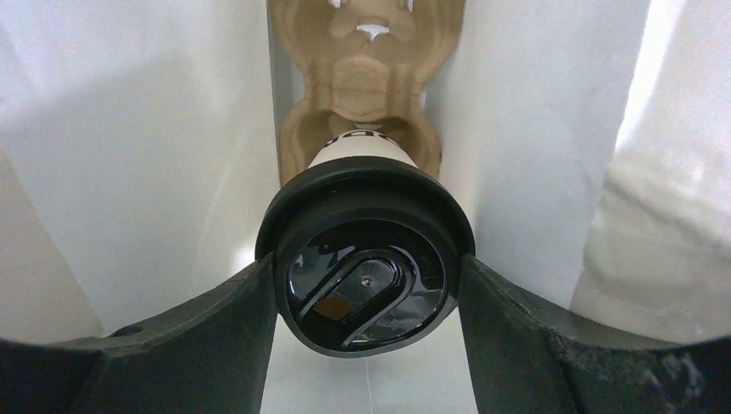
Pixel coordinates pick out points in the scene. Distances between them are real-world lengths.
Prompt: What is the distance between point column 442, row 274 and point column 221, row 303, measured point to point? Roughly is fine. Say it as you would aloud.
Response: eight centimetres

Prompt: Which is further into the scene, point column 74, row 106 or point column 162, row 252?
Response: point column 162, row 252

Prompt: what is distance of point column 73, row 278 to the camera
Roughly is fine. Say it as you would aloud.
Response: twenty-four centimetres

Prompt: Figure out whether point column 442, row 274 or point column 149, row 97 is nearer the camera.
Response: point column 442, row 274

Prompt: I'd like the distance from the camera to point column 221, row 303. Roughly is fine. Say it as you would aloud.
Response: nine centimetres

